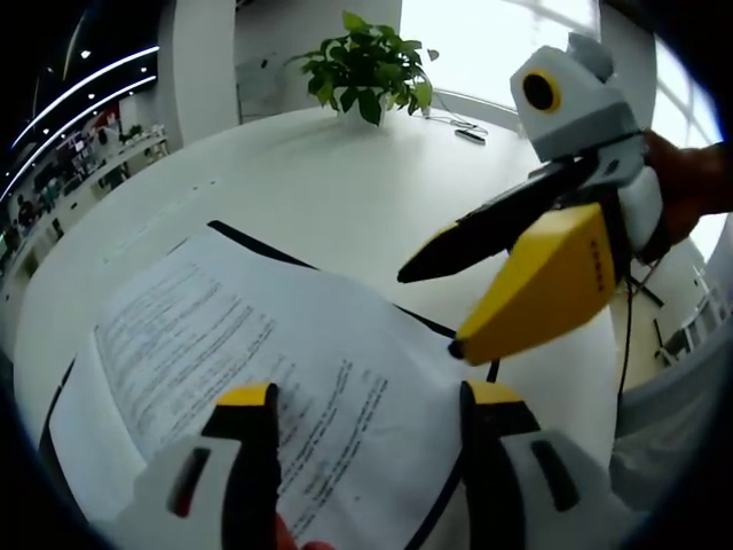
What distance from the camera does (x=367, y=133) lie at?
0.549m

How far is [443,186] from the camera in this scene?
1.080 ft

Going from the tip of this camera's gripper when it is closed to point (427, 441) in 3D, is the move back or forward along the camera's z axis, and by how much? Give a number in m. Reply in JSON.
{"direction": "back", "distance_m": 0.018}

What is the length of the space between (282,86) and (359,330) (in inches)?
121.53

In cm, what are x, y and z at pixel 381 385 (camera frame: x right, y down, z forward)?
(0.7, 5.9, 12.0)

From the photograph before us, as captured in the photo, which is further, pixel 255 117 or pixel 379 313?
pixel 255 117

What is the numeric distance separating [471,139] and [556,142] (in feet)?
2.203

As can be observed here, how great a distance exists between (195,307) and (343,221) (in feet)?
0.540

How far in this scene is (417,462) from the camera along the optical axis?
90mm

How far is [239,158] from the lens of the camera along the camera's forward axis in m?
0.413

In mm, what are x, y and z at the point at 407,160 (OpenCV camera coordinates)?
(68, -208, 400)

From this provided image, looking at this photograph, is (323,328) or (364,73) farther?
(364,73)

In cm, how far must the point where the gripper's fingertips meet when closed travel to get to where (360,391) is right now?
0.9

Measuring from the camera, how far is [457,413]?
4.22 inches

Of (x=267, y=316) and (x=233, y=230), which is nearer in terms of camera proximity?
(x=267, y=316)

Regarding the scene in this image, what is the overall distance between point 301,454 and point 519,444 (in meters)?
0.097

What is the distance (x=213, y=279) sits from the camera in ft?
0.566

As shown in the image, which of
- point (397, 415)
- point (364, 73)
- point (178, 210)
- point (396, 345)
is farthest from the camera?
point (364, 73)

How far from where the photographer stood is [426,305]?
0.175 m

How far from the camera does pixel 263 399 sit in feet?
0.279

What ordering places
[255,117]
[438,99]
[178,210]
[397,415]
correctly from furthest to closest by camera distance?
[255,117]
[438,99]
[178,210]
[397,415]

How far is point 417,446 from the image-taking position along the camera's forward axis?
0.316 ft

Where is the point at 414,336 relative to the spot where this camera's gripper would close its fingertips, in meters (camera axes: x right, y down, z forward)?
(0.024, -0.021, 0.028)

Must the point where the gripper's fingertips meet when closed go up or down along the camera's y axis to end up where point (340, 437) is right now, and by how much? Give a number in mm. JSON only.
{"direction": "down", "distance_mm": 22}

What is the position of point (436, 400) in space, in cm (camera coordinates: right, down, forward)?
(3.6, 6.7, 11.3)

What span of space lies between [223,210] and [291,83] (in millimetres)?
2780

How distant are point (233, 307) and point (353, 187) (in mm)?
221
